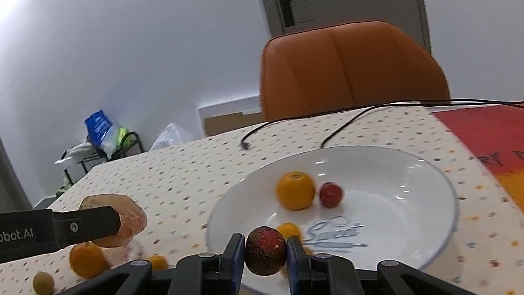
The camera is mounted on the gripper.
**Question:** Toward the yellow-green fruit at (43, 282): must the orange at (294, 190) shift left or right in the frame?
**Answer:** Left.

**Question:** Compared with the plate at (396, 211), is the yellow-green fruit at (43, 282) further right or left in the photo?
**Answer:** Left.

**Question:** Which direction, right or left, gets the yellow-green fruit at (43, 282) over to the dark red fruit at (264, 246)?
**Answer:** Right.

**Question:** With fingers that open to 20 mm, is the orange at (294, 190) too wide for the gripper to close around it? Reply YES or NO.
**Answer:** YES.

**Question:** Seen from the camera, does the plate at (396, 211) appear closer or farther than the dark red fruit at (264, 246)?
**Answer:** Farther.

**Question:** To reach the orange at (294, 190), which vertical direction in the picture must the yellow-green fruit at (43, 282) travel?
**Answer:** Up.

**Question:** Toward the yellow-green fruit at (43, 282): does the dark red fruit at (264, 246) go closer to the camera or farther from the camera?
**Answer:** Farther.

